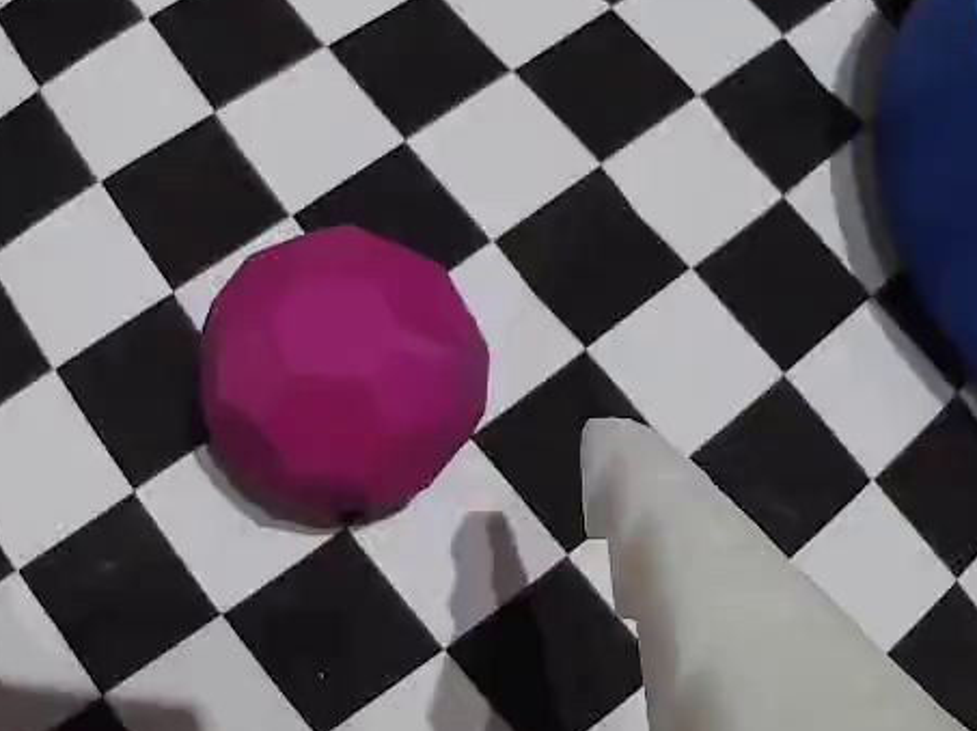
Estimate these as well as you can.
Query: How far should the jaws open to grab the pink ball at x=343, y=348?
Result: 3.2 cm.
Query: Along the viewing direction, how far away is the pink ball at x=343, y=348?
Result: 12.6 cm.
